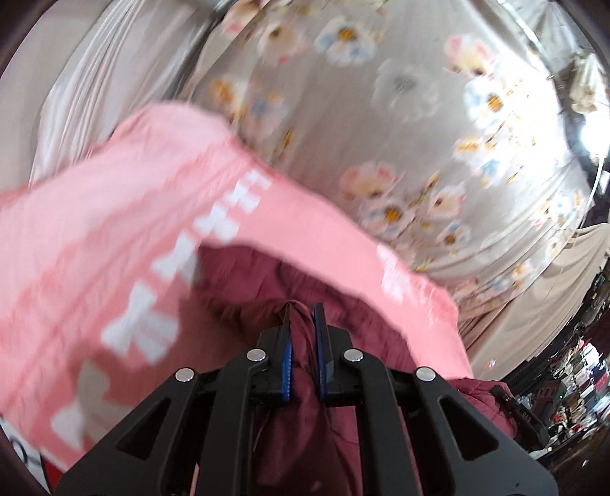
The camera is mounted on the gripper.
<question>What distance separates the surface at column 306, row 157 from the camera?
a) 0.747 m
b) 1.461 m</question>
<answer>a</answer>
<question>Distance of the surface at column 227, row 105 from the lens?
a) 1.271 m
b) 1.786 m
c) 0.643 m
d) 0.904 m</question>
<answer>c</answer>
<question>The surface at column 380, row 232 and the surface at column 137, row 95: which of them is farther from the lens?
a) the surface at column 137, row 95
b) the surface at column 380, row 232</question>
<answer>b</answer>
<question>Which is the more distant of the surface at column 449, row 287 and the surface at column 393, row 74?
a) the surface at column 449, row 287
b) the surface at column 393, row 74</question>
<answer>a</answer>
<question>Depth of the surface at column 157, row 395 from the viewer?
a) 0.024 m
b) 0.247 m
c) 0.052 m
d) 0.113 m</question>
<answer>c</answer>
